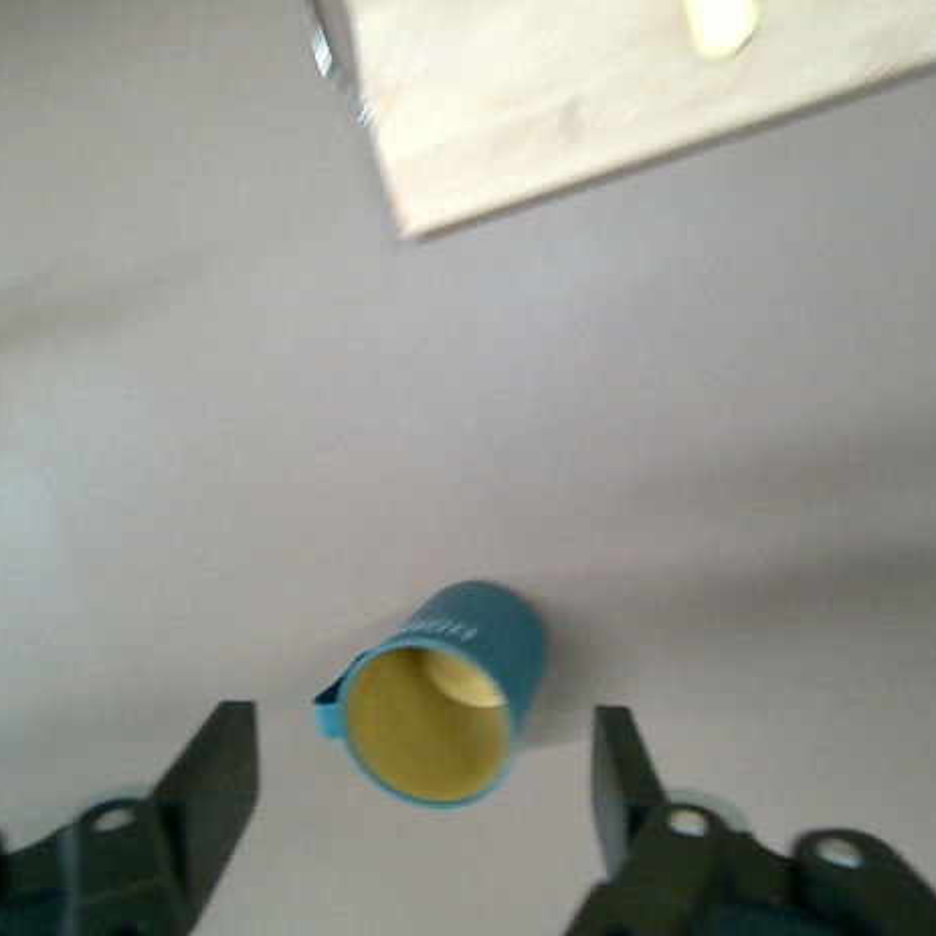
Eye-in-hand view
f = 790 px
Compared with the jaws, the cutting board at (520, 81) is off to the right.
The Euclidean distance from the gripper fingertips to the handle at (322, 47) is 37 cm.
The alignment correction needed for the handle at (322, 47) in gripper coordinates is 7 cm left and 24 cm up.
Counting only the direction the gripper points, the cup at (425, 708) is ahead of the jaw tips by 23 cm.
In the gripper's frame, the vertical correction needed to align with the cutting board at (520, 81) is 21 cm up.
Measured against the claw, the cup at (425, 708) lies left.
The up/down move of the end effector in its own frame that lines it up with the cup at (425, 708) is 10 cm down.
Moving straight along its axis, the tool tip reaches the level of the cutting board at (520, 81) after 23 cm.
